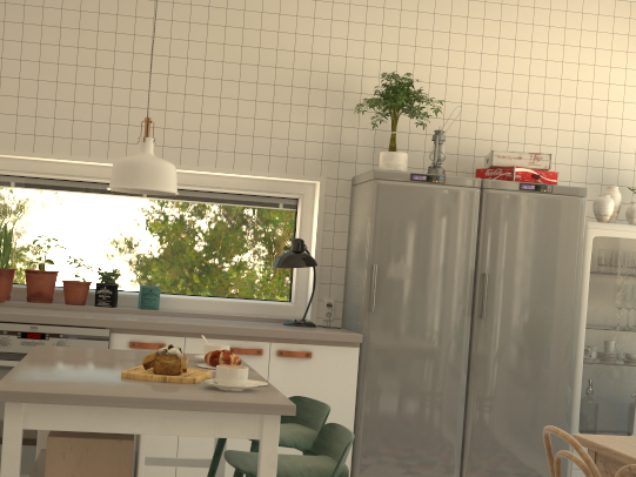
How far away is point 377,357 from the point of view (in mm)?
5246

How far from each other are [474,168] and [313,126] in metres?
0.94

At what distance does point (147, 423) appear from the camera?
274 centimetres

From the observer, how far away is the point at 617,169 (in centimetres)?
606

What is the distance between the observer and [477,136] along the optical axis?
591cm

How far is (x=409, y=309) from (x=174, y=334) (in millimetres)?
1190

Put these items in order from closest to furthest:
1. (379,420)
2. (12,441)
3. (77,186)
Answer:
(12,441) < (379,420) < (77,186)

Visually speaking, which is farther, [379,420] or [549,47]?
[549,47]

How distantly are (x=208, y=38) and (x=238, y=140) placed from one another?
568 millimetres

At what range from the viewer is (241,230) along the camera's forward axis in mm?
5832

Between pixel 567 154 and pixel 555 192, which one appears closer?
pixel 555 192

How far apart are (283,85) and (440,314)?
152cm

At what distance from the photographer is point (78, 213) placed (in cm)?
567

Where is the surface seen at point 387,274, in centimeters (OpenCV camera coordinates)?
(35, 18, 526)

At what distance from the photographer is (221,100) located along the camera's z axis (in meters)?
5.65

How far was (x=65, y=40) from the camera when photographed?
18.0 ft

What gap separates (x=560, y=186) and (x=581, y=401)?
1138mm

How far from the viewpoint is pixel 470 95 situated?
5.91m

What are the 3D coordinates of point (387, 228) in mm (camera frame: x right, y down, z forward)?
(348, -49, 5269)

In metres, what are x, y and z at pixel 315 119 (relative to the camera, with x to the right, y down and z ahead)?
(-0.01, -0.65, 5.74)

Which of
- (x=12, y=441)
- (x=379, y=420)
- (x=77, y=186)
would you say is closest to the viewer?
(x=12, y=441)

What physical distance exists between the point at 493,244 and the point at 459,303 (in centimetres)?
35

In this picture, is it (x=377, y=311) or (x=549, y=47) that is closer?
(x=377, y=311)
